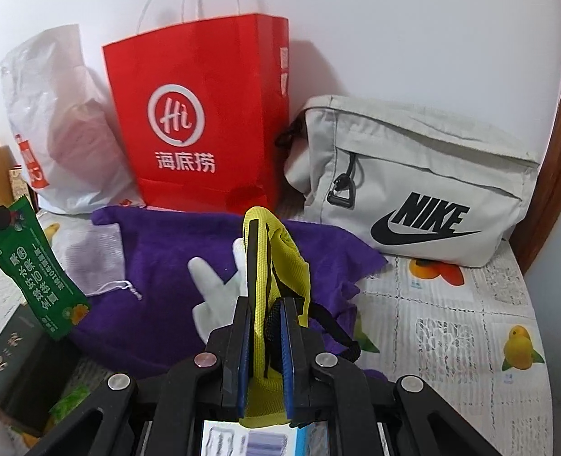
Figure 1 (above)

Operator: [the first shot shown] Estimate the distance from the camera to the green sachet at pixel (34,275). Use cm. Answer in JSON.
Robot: {"value_cm": 16.1}
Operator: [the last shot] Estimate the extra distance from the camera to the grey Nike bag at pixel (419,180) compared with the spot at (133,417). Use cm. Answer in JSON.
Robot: {"value_cm": 22.5}
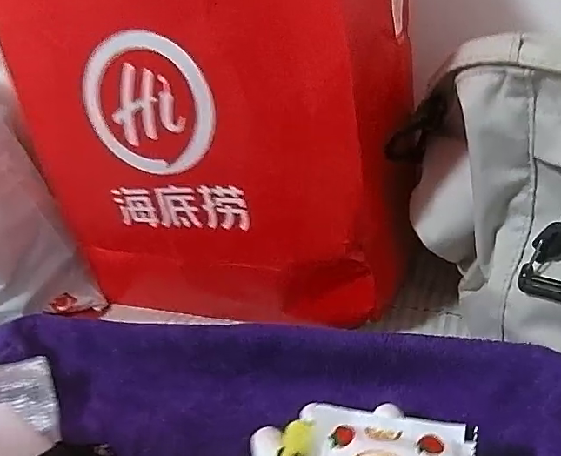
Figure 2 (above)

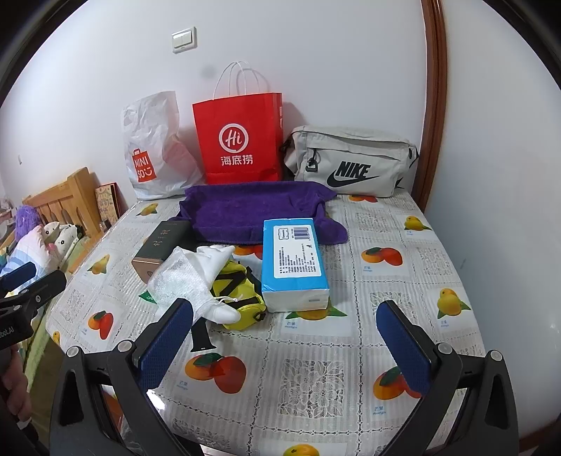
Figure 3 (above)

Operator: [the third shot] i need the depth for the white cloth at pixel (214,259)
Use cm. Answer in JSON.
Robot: {"value_cm": 29.4}
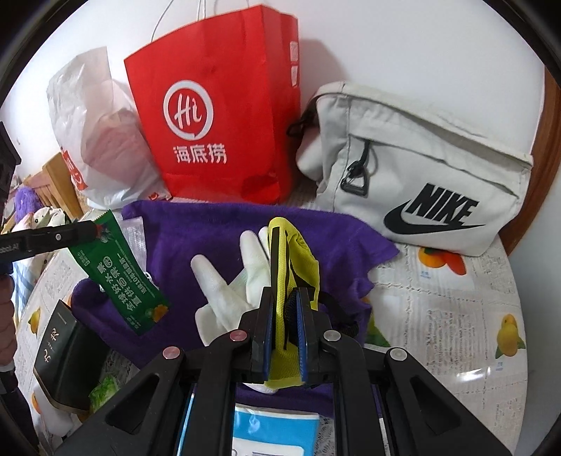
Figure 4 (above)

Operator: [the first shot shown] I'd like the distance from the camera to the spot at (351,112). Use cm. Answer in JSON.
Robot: {"value_cm": 28.2}
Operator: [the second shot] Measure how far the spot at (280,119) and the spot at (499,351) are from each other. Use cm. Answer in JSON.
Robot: {"value_cm": 15.9}
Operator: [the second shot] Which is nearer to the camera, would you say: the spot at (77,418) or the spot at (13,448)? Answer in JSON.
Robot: {"value": "spot at (13,448)"}
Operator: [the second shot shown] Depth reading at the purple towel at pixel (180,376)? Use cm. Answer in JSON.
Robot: {"value_cm": 30.7}
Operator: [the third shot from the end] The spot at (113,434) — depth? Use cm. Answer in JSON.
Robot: {"value_cm": 28.7}
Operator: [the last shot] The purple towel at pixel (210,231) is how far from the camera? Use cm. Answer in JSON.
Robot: {"value_cm": 28.2}
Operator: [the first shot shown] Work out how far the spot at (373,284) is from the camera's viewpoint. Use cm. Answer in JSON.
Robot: {"value_cm": 31.6}
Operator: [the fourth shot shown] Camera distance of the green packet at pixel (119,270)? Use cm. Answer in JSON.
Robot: {"value_cm": 16.0}
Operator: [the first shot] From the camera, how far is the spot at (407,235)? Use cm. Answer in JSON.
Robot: {"value_cm": 31.2}
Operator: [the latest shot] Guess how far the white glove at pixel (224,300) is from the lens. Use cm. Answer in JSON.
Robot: {"value_cm": 15.8}
